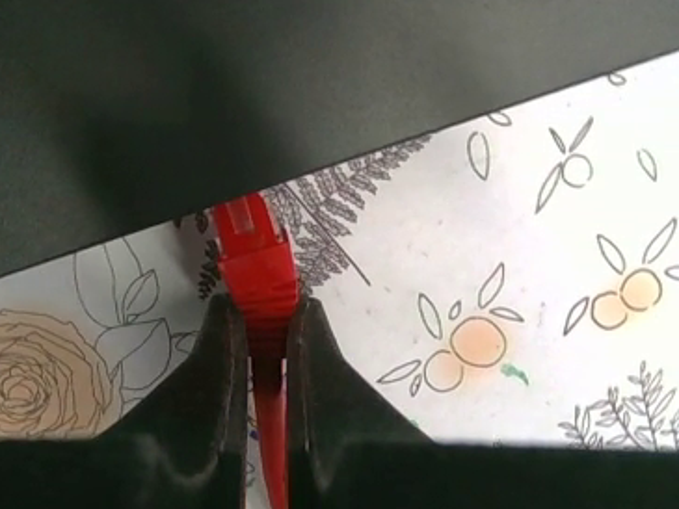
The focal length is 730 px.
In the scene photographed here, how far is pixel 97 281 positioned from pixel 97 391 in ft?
0.082

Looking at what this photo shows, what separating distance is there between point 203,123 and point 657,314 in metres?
0.110

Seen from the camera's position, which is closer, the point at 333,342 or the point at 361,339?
the point at 333,342

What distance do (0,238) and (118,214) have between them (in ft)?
0.065

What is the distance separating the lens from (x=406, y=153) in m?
0.147

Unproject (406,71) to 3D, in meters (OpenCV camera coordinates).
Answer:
(0.010, -0.028, 0.113)

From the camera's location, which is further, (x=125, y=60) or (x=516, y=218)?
(x=516, y=218)

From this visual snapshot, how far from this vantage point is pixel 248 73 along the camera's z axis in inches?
4.35

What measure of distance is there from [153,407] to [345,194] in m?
0.071

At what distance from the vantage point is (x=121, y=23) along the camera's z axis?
10.7 centimetres

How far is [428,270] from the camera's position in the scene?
0.155m

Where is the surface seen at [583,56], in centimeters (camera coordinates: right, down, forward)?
(3.8, -3.1, 11.8)

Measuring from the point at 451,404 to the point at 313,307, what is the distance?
0.159ft

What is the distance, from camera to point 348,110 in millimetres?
114

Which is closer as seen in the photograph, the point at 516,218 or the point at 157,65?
the point at 157,65

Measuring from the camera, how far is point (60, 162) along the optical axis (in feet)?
0.368

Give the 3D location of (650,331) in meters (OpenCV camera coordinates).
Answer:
(0.068, 0.017, 0.167)

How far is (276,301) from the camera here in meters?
0.133

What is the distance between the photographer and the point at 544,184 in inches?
6.01

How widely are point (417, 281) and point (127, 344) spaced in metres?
0.062

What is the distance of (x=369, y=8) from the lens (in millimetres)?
109
